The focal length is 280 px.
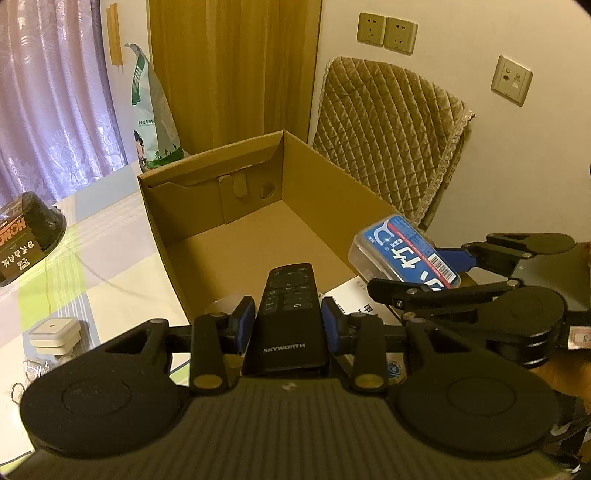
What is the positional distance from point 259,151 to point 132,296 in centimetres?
25.8

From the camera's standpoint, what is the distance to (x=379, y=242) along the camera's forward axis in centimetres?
19.3

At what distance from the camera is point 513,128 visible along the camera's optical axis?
0.414m

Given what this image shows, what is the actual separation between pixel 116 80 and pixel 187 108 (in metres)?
0.562

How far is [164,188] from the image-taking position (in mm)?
314

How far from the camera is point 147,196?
304 millimetres

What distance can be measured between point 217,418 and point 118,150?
148.4cm

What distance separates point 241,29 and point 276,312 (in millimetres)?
655

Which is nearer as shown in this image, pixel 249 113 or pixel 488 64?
pixel 488 64

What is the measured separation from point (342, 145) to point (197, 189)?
515 mm

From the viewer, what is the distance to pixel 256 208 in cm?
43.2

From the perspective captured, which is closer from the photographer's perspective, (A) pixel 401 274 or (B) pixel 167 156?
(A) pixel 401 274

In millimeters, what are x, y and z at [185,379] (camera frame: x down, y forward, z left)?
(154, 252, 112)

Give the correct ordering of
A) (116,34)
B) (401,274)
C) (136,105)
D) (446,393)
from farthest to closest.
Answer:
(116,34), (136,105), (401,274), (446,393)

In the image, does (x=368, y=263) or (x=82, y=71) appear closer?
(x=368, y=263)

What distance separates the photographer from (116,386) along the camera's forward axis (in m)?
0.050

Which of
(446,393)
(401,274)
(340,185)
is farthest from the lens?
(340,185)

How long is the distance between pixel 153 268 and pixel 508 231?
0.756m

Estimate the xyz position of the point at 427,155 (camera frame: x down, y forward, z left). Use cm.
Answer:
(-18.3, 55.4, -31.6)

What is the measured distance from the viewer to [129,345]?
2.97 inches

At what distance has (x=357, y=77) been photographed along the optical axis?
2.001 ft

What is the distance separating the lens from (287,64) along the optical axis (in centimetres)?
67.2

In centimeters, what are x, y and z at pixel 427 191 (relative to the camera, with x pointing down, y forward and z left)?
(-10.5, 58.2, -32.4)
